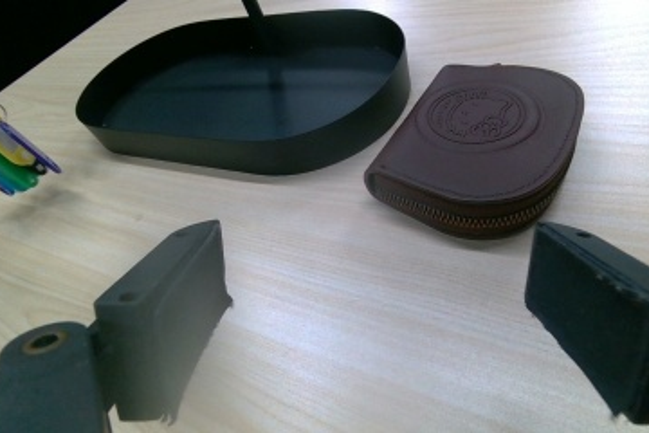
For my depth test, please say which of the brown zip pouch and the black tray is the farther object.
Options: the brown zip pouch | the black tray
=> the black tray
Width across the brown zip pouch, please.
Options: 38.5 cm | 18.0 cm | 82.6 cm | 8.4 cm
=> 8.4 cm
How far from the black tray at (255, 94) is the brown zip pouch at (466, 170)?
Options: 40.2 cm | 10.5 cm | 20.5 cm
=> 20.5 cm
